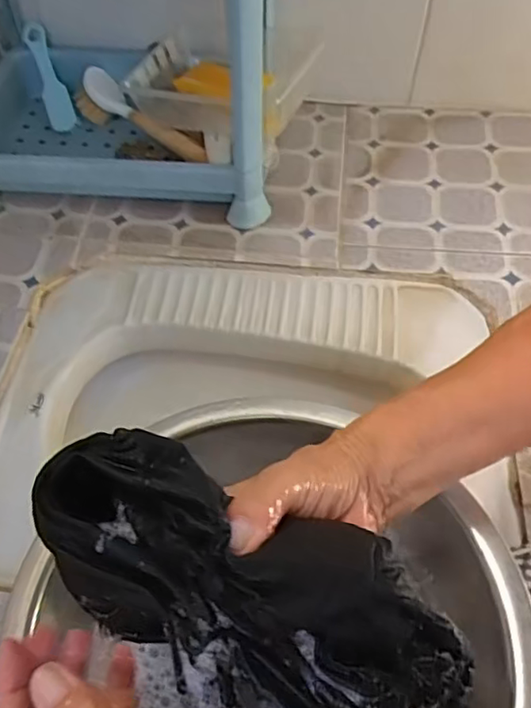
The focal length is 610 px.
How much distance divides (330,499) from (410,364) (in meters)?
0.33

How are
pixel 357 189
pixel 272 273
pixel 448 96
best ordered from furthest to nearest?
pixel 448 96, pixel 357 189, pixel 272 273

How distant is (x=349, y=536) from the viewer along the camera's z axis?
0.30m

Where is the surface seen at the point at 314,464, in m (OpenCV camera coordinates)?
(0.027, 0.061, 0.332)

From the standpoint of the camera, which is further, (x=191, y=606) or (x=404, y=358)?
(x=404, y=358)

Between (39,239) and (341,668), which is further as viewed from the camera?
(39,239)

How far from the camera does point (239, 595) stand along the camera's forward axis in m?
0.26

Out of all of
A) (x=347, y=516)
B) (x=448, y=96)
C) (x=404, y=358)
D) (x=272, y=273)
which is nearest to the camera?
(x=347, y=516)

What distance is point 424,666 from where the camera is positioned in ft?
0.95

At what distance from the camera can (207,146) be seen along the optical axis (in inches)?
29.65

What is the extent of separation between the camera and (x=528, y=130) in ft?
2.73

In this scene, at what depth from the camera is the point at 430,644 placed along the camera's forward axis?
0.29m

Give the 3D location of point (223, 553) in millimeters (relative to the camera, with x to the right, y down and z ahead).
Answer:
(-18, 85, 257)

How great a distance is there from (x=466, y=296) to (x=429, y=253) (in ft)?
0.23

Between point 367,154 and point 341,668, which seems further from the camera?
point 367,154

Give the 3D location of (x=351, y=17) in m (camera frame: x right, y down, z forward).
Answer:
(0.128, -0.503, 0.926)

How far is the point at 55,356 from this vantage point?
25.30 inches

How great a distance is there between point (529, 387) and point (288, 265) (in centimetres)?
40.1

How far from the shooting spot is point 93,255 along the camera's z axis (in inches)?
28.41

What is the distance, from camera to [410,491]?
35.2 cm

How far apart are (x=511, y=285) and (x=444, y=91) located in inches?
19.40

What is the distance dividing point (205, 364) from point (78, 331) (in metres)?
0.14

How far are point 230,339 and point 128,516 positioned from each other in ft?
1.31
